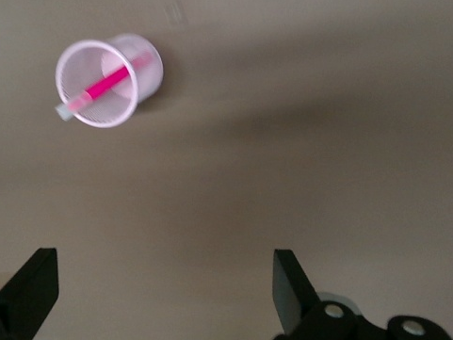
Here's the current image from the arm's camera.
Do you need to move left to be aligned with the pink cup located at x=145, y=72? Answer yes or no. Yes
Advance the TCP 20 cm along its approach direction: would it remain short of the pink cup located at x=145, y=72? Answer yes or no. Yes
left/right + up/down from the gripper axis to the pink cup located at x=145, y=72 Left by 3.9 cm, up by 9.1 cm
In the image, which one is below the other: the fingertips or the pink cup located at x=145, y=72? The fingertips
